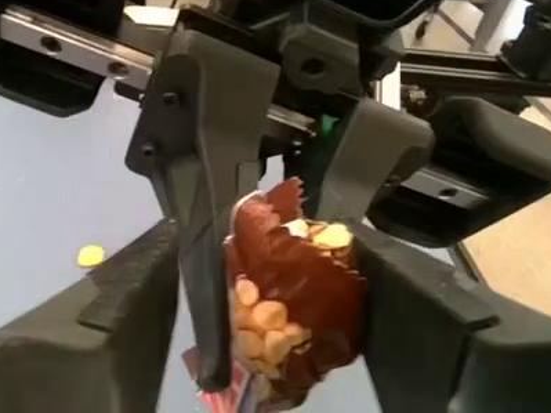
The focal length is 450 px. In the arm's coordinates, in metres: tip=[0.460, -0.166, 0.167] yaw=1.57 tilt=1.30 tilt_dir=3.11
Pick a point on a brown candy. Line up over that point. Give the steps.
Brown candy: pixel (289, 292)
Where the gripper would land: (257, 246)
Offset right in the image ≈ 0.003 m
Offset up in the image ≈ -0.021 m
Image right, in the arm's axes = (cos(yaw), sin(yaw)) = (cos(1.57), sin(1.57)) = (0.001, 1.000)
Image up, in the arm's axes = (-sin(yaw), cos(yaw)) = (-1.000, 0.001)
Move = offset right × image right + offset up × image up = 0.003 × (0.001, 1.000) + (-0.021) × (-1.000, 0.001) = (0.021, 0.003) m
Goal = tip + move = (0.460, -0.166) + (0.021, 0.003) = (0.481, -0.163) m
Distance to move = √(0.021² + 0.003²) = 0.021 m
Lined up already (within 0.02 m)? 0.021 ≥ 0.02, so no
